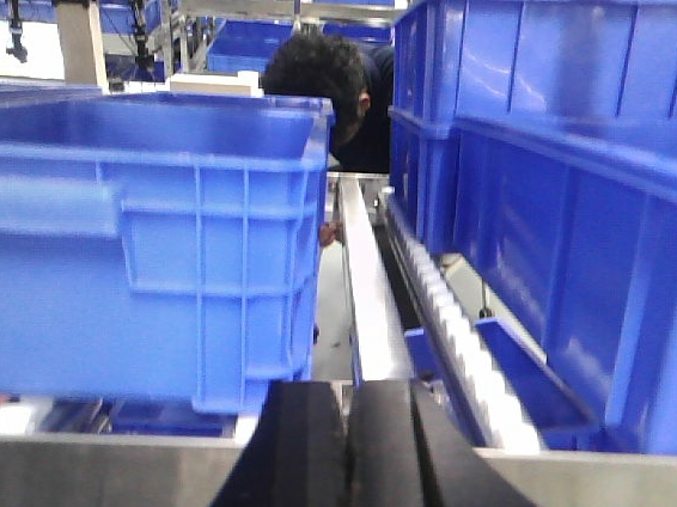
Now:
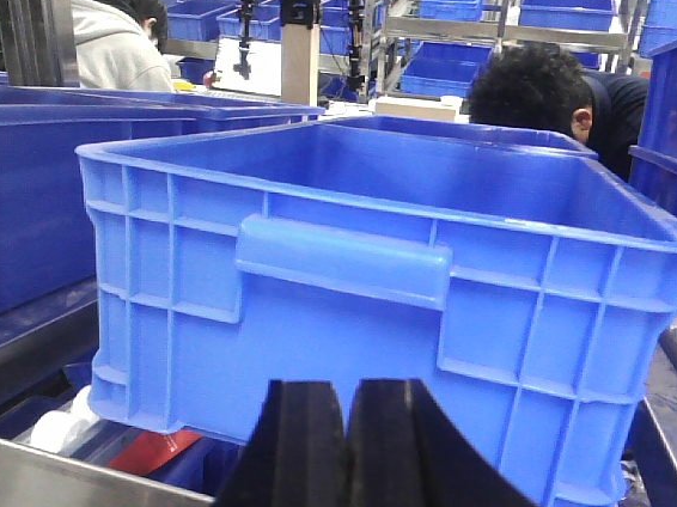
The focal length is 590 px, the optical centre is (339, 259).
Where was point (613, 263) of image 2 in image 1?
[244, 184]
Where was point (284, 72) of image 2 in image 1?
[65, 54]
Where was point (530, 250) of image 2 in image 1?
[187, 181]
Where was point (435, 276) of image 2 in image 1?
[103, 209]
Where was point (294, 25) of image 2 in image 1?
[69, 5]
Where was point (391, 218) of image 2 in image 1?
[61, 163]
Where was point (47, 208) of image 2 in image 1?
out of view
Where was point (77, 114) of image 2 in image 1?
out of view
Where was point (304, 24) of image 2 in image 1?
[80, 3]
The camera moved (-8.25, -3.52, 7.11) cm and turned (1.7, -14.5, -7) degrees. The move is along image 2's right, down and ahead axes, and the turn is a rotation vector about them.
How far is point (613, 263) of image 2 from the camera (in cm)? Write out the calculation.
In image 1: (244, 184)
Lens distortion: small
Without the rotation = (244, 184) rotated by (-1.7, 14.5, 7) degrees = (403, 200)
Disparity in x = 403 - 613 = -210 px
Pixels from centre = 403 - 339 = 64 px
Depth = (focal length × move right - pixels from centre × move ahead) / disparity = (590 × (-8.25) - 64 × 7.11) / (-210) = (-4867.5 - 455.04) / (-210) = -5322.54 / (-210) = 25.3 cm
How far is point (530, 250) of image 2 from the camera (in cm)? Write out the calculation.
In image 1: (187, 181)
Lens distortion: small
Without the rotation = (187, 181) rotated by (-1.7, 14.5, 7) degrees = (349, 192)
Disparity in x = 349 - 530 = -181 px
Pixels from centre = 349 - 339 = 10 px
Depth = (focal length × move right - pixels from centre × move ahead) / disparity = (590 × (-8.25) - 10 × 7.11) / (-181) = (-4867.5 - 71.1) / (-181) = -4938.6 / (-181) = 27.3 cm
